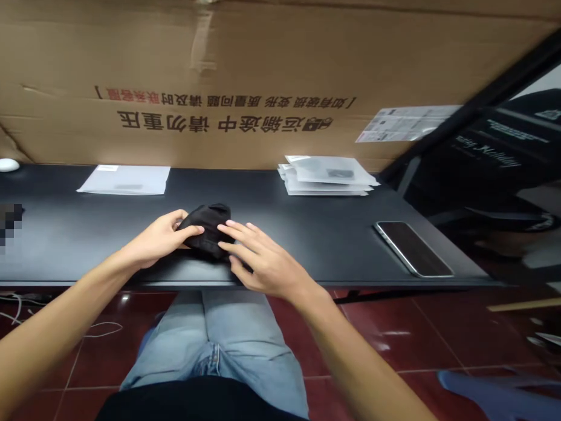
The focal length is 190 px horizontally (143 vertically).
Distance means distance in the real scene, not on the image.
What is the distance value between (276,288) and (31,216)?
1.641ft

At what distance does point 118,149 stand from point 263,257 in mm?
473

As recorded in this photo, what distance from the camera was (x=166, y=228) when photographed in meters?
0.256

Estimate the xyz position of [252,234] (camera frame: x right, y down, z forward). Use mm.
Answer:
(-43, 50, 307)

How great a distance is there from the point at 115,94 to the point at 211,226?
36.9 cm

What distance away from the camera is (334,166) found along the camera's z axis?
544mm

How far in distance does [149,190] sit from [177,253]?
207mm

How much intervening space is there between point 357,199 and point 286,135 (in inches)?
12.00

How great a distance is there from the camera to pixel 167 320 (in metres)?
0.381

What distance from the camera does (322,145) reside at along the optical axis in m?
0.576

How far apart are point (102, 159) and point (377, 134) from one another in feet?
2.305

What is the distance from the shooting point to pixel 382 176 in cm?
73.9

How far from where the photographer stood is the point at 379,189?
690 millimetres

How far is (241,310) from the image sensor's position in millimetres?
372

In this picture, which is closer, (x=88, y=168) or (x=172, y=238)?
(x=172, y=238)

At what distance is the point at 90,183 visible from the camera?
0.329 metres

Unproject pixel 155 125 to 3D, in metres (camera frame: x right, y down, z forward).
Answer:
(-0.253, -0.240, 0.342)

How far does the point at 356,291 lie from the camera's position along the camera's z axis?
89.2cm

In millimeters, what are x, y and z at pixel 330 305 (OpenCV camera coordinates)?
(60, 172, 313)
